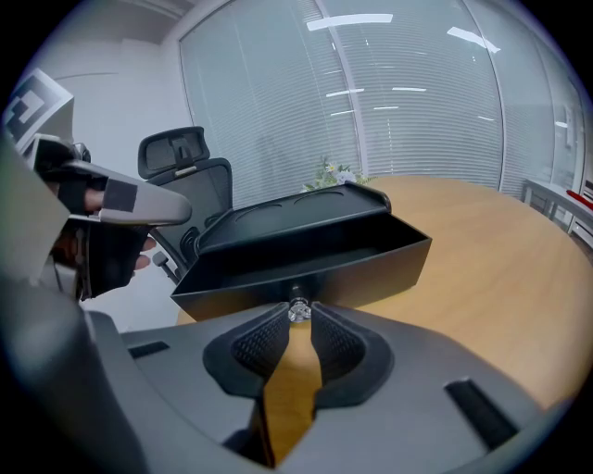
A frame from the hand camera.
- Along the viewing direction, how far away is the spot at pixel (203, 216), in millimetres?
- The camera is 614 millimetres from the spot at pixel (203, 216).
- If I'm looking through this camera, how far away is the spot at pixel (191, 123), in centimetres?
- It's about 70.8 centimetres away.
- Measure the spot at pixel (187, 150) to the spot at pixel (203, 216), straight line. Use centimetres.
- Roughly 31.4 centimetres in a straight line.
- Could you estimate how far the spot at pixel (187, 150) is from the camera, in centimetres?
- Maybe 40.5 centimetres.
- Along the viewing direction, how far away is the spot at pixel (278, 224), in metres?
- Close to 0.160 metres.
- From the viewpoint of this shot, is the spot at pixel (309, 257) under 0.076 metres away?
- No
